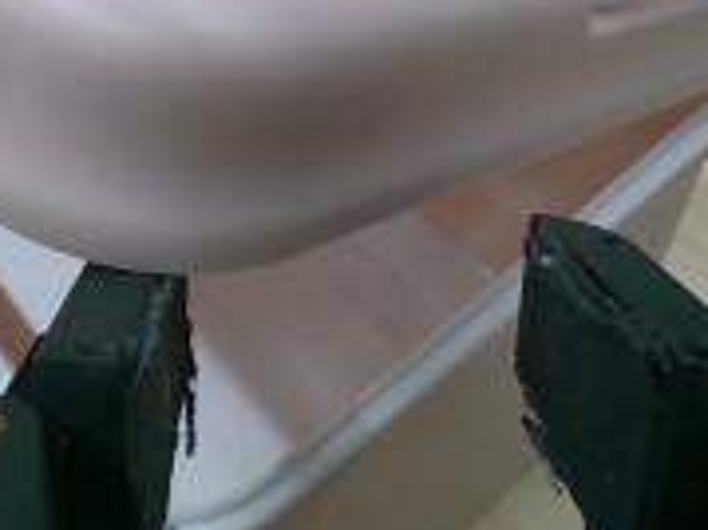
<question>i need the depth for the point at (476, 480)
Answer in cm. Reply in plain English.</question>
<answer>In camera coordinates, the point at (476, 480) has a depth of 22.5 cm.</answer>
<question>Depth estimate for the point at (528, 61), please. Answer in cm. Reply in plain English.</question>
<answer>From the lens, the point at (528, 61) is about 12.1 cm away.</answer>
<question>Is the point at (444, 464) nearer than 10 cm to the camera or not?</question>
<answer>no</answer>
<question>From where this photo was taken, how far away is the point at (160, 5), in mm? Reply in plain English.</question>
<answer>In this image, the depth of the point at (160, 5) is roughly 91 mm.</answer>
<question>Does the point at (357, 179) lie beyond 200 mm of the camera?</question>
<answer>no</answer>
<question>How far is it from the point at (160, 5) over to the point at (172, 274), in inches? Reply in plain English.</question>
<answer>The point at (160, 5) and the point at (172, 274) are 1.2 in apart.</answer>
